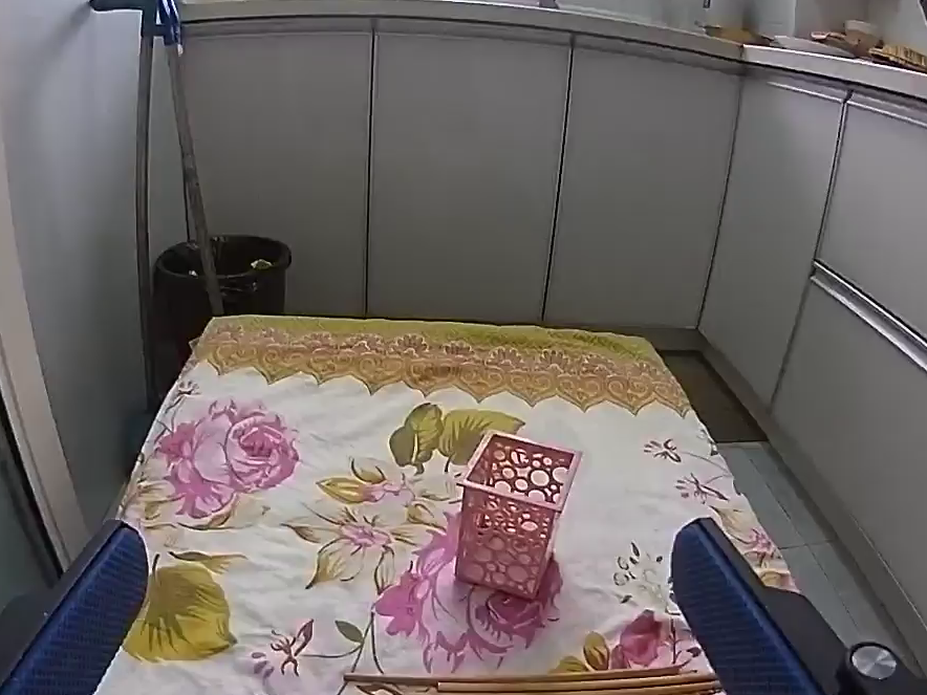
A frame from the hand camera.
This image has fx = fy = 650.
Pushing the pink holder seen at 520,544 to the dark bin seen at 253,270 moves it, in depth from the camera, farther
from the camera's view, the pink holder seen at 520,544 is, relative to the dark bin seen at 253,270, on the right.
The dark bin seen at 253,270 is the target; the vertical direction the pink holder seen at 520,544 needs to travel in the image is up.
